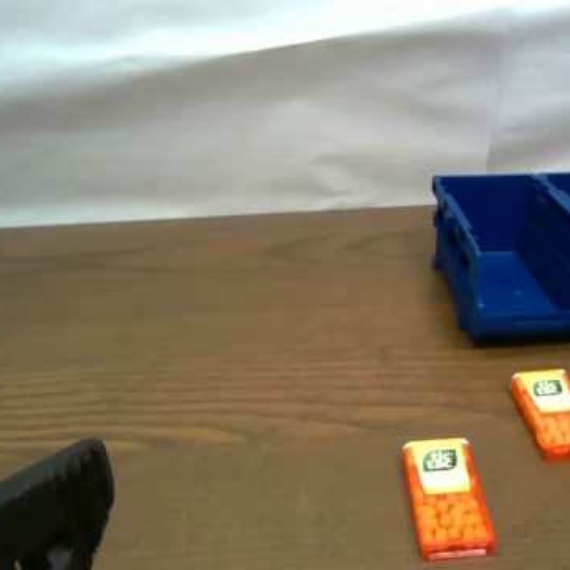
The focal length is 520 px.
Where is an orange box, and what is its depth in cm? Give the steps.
Pixel: (448, 505)
Opposite edges: (412, 505), (482, 492)
Apparent size = sqrt((482 - 412)^2 + (505 - 492)^2) = 71 px
True size ≈ 3.8 cm
Distance = focal length * true size / apparent size = 520 * 3.8 / 71 = 27.8 cm
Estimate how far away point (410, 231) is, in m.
0.568
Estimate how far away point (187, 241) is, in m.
0.561
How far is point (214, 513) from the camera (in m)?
0.277
